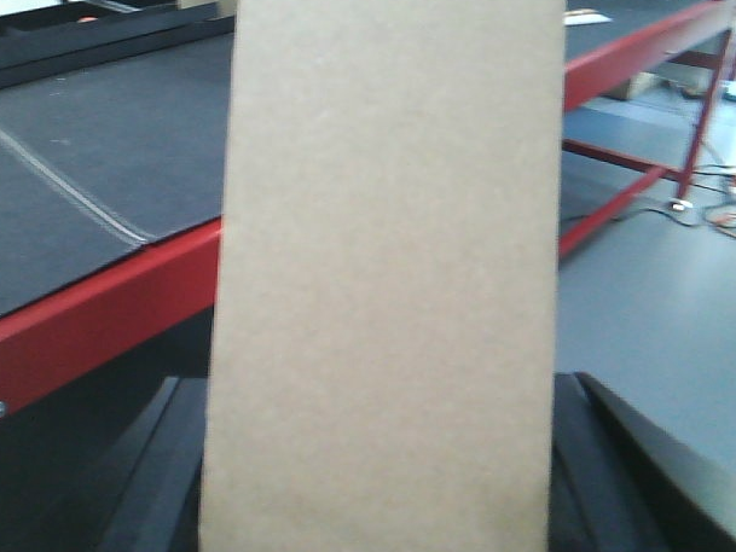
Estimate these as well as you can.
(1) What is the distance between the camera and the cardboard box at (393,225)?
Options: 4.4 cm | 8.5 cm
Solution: 8.5 cm
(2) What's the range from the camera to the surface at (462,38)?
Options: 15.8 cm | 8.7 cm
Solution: 8.7 cm
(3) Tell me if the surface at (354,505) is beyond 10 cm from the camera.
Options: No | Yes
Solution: No
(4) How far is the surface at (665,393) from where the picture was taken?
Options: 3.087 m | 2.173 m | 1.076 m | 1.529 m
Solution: 1.529 m
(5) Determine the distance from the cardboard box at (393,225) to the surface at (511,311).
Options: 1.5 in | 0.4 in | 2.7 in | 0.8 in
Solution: 0.8 in
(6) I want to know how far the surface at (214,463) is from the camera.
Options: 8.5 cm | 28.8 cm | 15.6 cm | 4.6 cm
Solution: 8.5 cm
